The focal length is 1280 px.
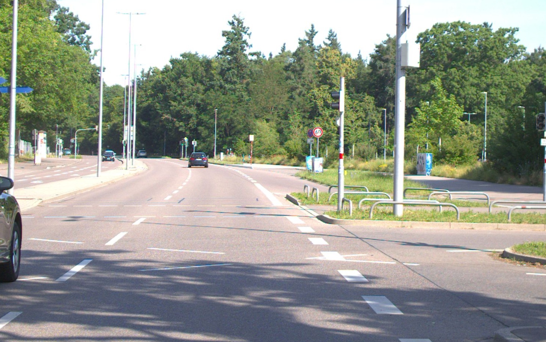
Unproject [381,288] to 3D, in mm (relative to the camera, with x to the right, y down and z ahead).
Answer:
(1208, 1296, 14333)

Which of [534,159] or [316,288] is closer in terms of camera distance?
[316,288]

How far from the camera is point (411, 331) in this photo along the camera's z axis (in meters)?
11.0

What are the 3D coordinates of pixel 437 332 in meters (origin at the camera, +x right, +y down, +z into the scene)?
(1.41, 1.37, 11.04)

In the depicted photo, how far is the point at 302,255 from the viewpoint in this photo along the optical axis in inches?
736

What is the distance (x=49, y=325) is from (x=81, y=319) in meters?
0.37

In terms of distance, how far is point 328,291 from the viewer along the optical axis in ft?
45.9

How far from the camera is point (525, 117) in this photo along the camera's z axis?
209 ft

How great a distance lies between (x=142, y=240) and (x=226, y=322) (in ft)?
33.0

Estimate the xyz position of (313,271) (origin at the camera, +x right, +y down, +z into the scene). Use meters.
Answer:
(0.51, 1.26, 16.17)

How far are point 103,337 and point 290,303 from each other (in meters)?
2.93

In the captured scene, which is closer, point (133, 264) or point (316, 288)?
point (316, 288)

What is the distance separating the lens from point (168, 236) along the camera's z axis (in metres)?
22.5

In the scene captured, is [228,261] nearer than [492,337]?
No

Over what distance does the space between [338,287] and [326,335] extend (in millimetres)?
3820

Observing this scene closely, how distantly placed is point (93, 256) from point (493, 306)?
715 centimetres

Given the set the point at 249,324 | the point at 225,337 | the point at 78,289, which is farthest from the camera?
the point at 78,289

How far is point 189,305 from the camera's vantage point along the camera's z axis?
12535mm

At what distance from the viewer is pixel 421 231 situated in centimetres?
2466

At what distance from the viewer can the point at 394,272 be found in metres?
16.3

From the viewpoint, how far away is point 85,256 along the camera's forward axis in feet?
59.6

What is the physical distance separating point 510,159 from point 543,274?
51.6m

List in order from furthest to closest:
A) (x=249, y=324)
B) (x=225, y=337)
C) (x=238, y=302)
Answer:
(x=238, y=302)
(x=249, y=324)
(x=225, y=337)
